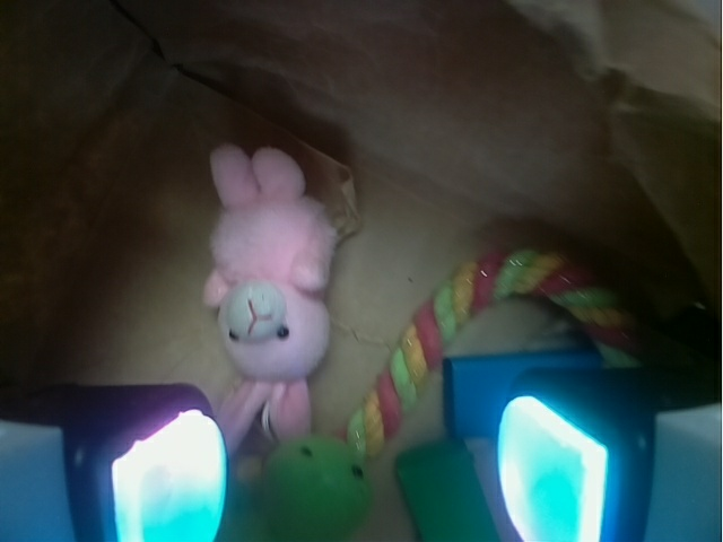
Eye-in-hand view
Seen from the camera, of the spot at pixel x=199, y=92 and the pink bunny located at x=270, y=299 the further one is the spot at pixel x=199, y=92.
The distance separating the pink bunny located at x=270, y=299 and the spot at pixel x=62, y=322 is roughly 10 centimetres.
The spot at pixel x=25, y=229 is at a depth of 13 centimetres.
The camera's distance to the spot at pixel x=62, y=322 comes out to 14 centimetres.
